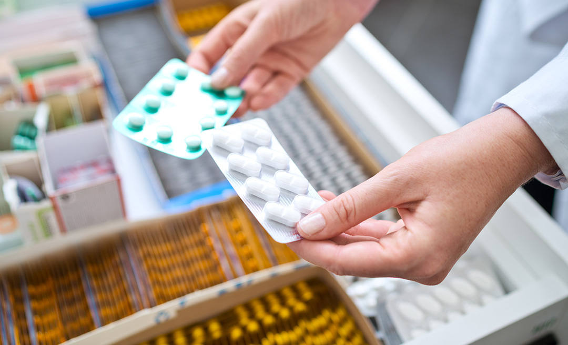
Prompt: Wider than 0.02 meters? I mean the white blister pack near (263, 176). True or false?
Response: true

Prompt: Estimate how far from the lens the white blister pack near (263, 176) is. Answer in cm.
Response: The distance between the lens and the white blister pack near (263, 176) is 29.1 centimeters.

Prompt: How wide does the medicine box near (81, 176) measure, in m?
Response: The physical width of the medicine box near (81, 176) comes out to 0.055 meters.

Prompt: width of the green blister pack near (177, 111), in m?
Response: Measured across, the green blister pack near (177, 111) comes to 0.059 meters.

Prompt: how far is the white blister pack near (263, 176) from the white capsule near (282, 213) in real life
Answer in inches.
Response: The white blister pack near (263, 176) lies at a distance from the white capsule near (282, 213) of about 1.2 inches.

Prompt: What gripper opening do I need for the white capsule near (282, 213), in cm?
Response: Measured across, the white capsule near (282, 213) comes to 0.9 centimeters.

